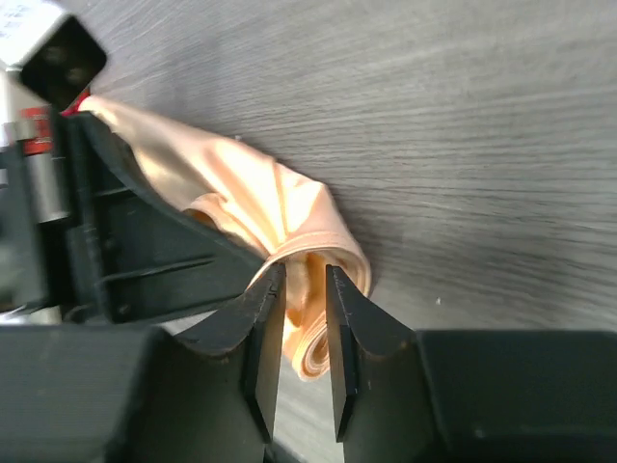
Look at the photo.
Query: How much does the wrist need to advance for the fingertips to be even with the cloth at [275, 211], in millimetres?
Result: 40mm
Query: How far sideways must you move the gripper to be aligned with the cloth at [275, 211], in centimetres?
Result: Left by 1.4cm
